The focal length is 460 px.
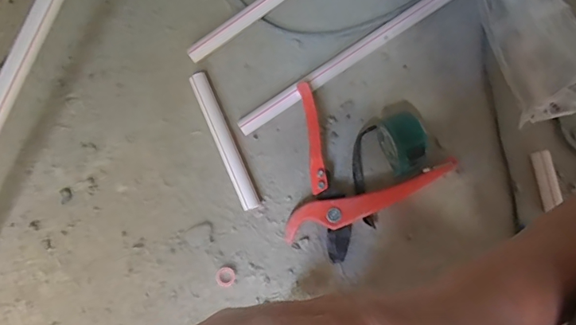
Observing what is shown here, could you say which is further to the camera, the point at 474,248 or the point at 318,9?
the point at 318,9

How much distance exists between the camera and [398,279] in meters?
0.526

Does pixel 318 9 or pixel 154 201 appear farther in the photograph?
pixel 318 9

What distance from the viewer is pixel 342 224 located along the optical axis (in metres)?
0.517

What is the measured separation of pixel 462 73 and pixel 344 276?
0.289m

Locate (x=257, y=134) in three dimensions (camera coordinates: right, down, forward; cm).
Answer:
(-3.7, -3.4, 55.8)

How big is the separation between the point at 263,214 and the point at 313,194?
2.46 inches

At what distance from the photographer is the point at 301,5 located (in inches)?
23.17

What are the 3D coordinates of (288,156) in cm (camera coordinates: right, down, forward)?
(0.0, -0.7, 55.3)

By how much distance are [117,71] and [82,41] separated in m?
0.054

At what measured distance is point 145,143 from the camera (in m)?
0.549

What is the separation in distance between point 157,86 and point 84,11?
125 millimetres

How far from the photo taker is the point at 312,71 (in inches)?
22.37

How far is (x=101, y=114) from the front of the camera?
548mm

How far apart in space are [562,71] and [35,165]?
610mm

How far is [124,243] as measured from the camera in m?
0.526

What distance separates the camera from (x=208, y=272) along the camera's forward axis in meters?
0.521

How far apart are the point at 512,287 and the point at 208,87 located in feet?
1.351

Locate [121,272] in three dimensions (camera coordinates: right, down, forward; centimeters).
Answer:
(-18.6, 12.3, 51.7)

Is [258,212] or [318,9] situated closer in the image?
[258,212]

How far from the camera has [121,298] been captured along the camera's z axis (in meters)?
0.511
